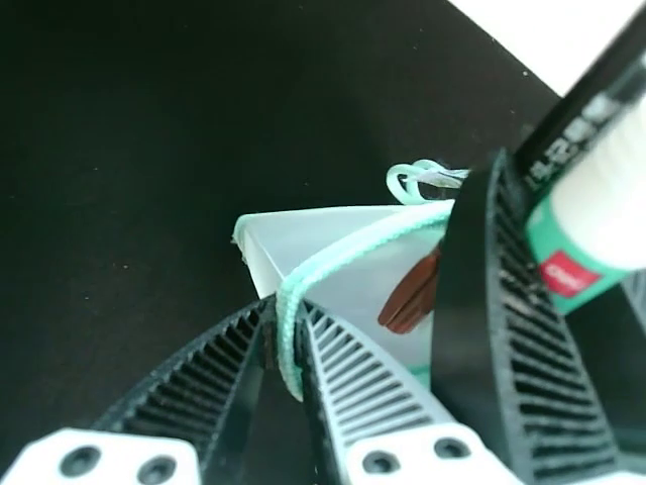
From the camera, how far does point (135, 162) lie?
0.965ft

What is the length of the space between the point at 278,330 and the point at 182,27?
0.263m

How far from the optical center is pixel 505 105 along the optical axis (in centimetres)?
35.2

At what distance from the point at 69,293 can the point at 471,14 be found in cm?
35.0

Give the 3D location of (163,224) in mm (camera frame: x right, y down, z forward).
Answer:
(-102, -14, 292)

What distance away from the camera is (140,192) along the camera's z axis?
0.959 ft

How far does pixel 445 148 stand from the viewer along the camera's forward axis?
33.7 cm

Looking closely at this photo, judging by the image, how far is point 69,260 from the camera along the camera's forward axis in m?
0.280

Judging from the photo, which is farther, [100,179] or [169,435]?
[100,179]

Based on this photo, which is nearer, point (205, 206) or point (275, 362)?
point (275, 362)

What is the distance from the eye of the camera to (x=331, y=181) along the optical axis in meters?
0.317

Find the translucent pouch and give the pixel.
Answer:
(333, 248)

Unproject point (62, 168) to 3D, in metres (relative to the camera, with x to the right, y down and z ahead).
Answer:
(-0.162, -0.049, 0.285)

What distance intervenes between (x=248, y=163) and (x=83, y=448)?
0.823 ft

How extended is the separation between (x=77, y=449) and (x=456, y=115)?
0.331 m

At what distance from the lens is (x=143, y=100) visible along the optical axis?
0.300 m

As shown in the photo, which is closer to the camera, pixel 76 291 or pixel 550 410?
pixel 550 410

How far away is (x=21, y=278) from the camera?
0.274 meters
